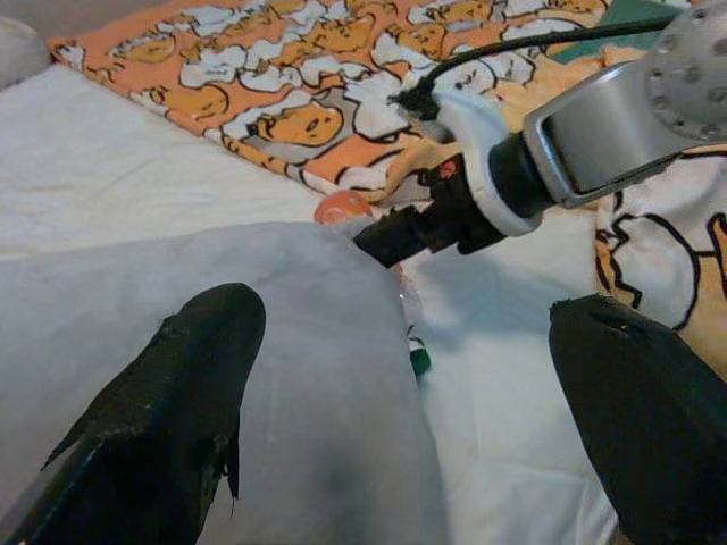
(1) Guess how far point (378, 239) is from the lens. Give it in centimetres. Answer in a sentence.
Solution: Point (378, 239) sits 30.7 centimetres from the camera.
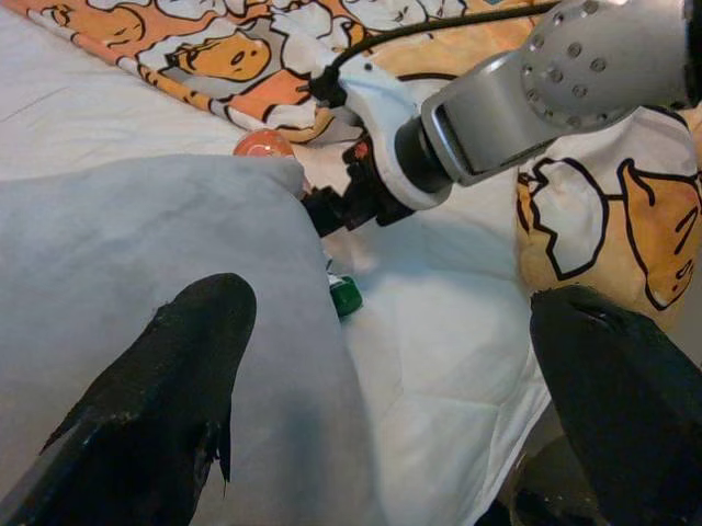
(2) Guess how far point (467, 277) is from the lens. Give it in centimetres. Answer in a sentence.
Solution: Point (467, 277) sits 38.0 centimetres from the camera.
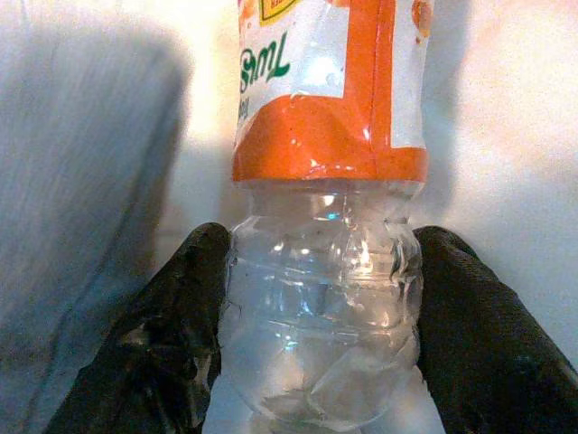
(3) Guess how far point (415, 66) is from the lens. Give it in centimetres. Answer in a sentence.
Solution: Point (415, 66) sits 7.2 centimetres from the camera.
